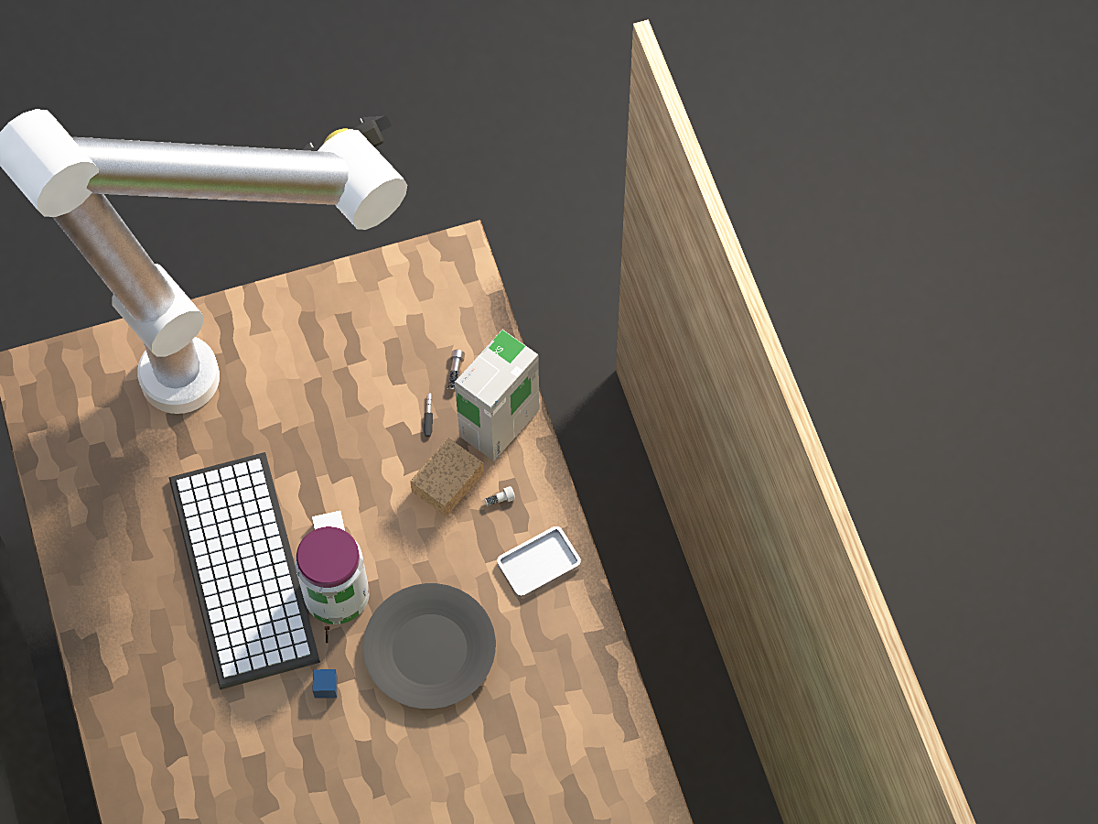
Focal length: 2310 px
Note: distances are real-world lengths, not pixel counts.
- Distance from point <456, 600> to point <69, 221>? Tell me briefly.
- My estimate is 71 cm.
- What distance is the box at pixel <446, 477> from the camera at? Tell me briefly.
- Its depth is about 299 cm.
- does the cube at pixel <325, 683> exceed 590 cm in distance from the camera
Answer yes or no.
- no
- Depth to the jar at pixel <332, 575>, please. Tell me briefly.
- 283 cm, roughly.
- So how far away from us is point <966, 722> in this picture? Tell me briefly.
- I'd say 352 cm.
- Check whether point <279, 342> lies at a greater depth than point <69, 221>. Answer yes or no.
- yes
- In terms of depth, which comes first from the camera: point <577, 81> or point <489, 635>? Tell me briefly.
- Point <489, 635> sits closer.
